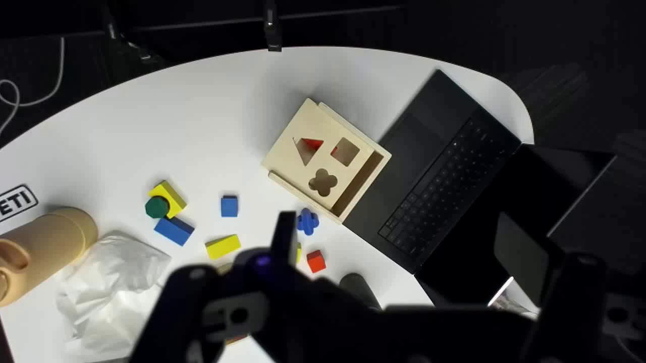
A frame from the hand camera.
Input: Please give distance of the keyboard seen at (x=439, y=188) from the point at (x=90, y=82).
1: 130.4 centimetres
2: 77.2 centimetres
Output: 1: 130.4 centimetres
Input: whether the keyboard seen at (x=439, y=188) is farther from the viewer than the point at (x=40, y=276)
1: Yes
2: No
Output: 1: Yes
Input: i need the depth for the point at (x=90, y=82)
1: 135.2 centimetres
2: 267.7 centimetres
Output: 1: 135.2 centimetres
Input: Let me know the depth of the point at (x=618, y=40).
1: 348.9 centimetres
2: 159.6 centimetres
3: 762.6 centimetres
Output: 2: 159.6 centimetres
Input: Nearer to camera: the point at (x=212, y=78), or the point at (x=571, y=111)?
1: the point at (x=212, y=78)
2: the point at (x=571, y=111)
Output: 1: the point at (x=212, y=78)
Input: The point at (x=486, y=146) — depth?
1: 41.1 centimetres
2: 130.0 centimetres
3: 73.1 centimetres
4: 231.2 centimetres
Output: 3: 73.1 centimetres
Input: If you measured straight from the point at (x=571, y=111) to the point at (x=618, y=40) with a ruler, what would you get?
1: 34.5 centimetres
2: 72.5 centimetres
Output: 1: 34.5 centimetres
